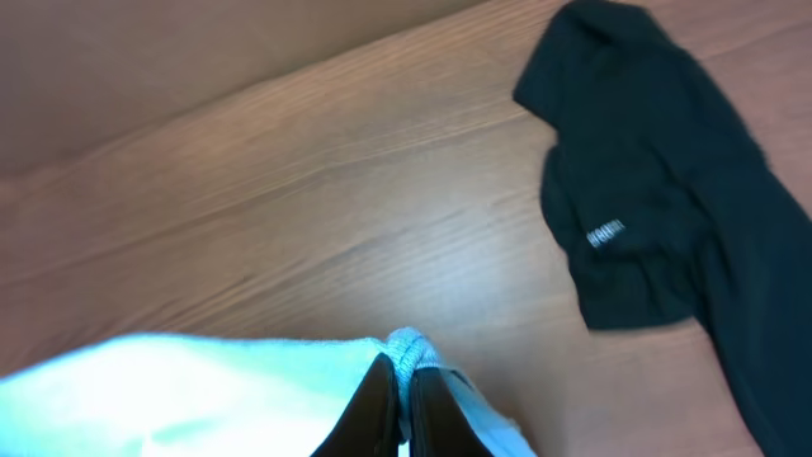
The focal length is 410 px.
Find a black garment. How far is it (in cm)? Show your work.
Pixel: (680, 227)
Edge pixels: (580, 304), (770, 174)
Span in pixels = √((770 − 580)² + (304 − 174)²) = 230 px
Actual span ≈ 21.4 cm
Distance from the camera = focal length × actual span ÷ span in pixels = 410 × 21.4 ÷ 230 = 38.1 cm
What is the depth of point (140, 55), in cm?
45.5
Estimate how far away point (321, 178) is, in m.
0.506
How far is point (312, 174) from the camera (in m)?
0.509
